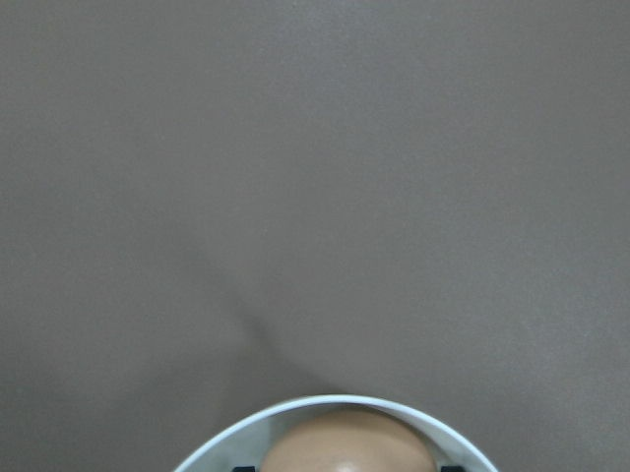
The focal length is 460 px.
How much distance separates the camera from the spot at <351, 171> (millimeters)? Roughly 184 millimeters.
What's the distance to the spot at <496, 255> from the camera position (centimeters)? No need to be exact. Roughly 19 centimeters.
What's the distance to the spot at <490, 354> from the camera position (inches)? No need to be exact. Roughly 7 inches.
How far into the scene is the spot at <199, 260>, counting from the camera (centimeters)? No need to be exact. Roughly 17 centimeters.
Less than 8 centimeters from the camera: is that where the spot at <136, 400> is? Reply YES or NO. NO.
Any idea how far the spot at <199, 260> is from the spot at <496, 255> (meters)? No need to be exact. Roughly 0.12 meters.
